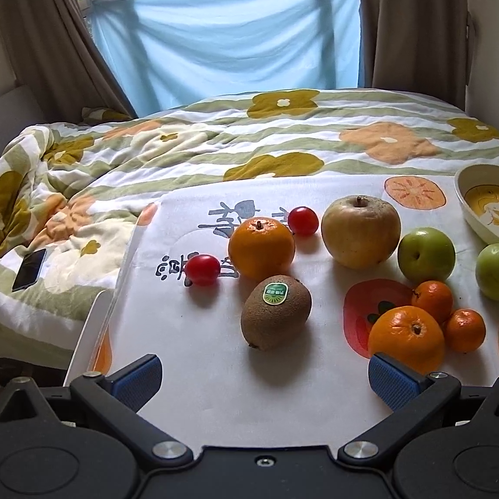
If the robot picked up the kiwi, it would carry it to the dark phone by moving it to the left in the frame.
If the robot picked up the yellowish apple, it would carry it to the kiwi by moving it to the left in the frame.
Sliding the yellowish apple over to the kiwi would move it in the image in this vertical direction: down.
In distance from the camera, the kiwi compared with the dark phone is closer.
The depth of the yellowish apple relative to the dark phone, from the camera's perspective: closer.
